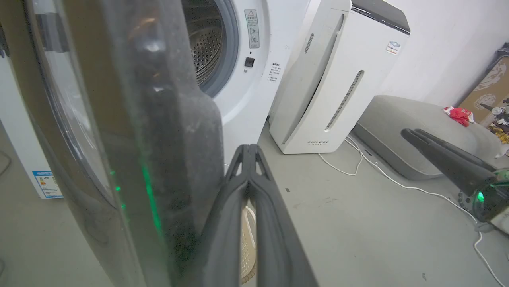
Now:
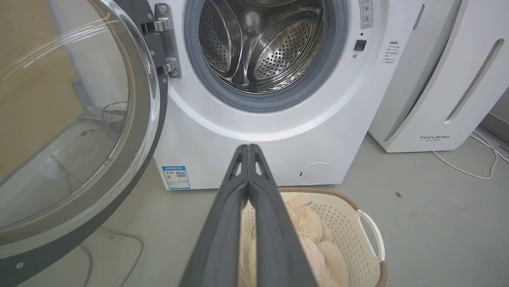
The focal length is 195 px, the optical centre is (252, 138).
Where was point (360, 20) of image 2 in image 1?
[248, 41]
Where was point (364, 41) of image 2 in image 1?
[252, 59]
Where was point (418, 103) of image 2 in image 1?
[305, 114]
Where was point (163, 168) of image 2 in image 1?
[34, 173]
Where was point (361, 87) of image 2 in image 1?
[251, 99]
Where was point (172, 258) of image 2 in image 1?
[46, 277]
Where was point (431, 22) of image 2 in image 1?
[316, 50]
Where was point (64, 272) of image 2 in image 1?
out of view
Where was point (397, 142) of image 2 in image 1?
[290, 145]
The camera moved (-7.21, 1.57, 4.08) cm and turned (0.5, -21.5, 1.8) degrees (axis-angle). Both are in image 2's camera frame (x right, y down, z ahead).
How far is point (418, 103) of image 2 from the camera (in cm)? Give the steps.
Match in image 1: (305, 114)
Lens distortion: too large to triangulate
Depth by eye ~ 70.2 cm
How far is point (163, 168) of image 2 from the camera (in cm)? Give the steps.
Match in image 1: (34, 173)
Lens distortion: too large to triangulate
Depth by eye ~ 58.9 cm
